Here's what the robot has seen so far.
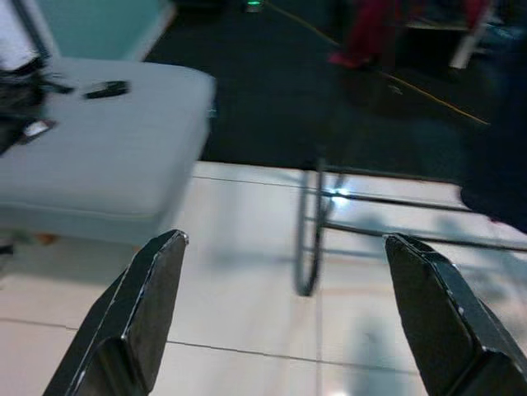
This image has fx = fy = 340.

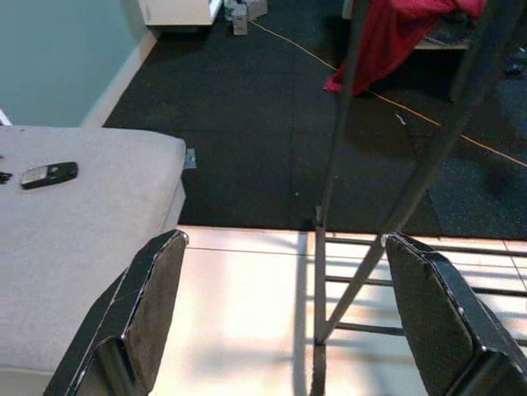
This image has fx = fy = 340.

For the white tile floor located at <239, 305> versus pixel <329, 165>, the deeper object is the white tile floor located at <239, 305>.
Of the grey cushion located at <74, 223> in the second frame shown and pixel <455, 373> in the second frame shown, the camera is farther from the grey cushion located at <74, 223> in the second frame shown.
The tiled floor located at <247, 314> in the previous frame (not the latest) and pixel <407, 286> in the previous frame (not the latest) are 741 millimetres apart.
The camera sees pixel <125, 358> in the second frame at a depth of 68 millimetres.
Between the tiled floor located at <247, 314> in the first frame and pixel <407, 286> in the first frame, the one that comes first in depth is pixel <407, 286> in the first frame.
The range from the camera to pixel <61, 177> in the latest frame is 629 millimetres.
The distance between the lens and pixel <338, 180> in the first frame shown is 1056 millimetres.
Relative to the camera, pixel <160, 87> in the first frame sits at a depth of 821 millimetres.
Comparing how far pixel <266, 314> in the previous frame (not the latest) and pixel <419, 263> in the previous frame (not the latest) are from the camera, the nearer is pixel <419, 263> in the previous frame (not the latest).
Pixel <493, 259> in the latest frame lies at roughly 881 millimetres from the camera.
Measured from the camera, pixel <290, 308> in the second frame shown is 793 millimetres away.
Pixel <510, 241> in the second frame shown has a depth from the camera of 921 millimetres.
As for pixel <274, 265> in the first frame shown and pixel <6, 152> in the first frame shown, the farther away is pixel <274, 265> in the first frame shown.
